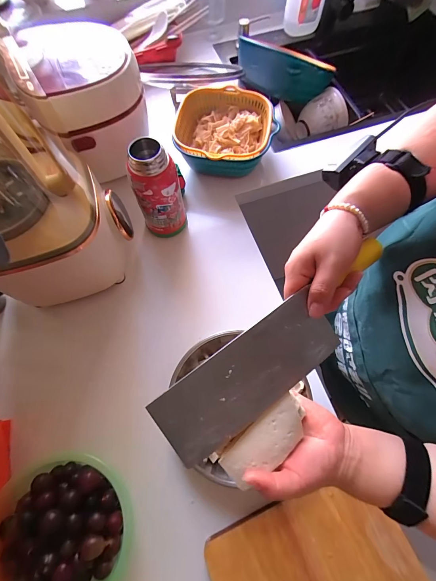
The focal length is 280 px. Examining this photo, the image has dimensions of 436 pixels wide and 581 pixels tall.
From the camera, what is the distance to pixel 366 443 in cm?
29.0

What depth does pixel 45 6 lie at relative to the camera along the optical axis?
0.680 m

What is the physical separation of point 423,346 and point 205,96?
0.645 metres

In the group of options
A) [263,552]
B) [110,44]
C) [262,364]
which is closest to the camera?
[262,364]

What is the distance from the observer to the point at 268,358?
28.5 centimetres

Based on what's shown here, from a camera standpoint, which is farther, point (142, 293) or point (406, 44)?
point (406, 44)

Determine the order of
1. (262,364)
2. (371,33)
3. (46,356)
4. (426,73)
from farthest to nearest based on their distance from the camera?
(426,73) → (371,33) → (46,356) → (262,364)

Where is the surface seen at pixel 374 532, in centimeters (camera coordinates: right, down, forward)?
(21.1, 32.6, 37.3)

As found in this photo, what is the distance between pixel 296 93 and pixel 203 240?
0.500m

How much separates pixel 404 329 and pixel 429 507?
0.169 meters

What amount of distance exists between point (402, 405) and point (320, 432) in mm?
134

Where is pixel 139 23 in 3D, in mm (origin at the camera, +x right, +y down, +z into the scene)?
(-210, -716, 744)

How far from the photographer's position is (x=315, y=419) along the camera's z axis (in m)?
0.302

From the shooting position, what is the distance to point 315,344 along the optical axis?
0.983 feet

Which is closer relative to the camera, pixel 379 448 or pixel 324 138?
pixel 379 448

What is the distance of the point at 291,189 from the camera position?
0.673 metres

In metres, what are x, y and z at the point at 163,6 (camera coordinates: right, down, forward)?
(-0.144, -0.755, 0.738)

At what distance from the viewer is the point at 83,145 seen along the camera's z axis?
0.468 meters

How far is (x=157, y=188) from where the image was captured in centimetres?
44.7

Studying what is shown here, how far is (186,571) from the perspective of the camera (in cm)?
47.3

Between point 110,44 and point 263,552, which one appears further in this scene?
point 110,44

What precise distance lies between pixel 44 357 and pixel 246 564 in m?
0.547

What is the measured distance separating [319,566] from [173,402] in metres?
0.328
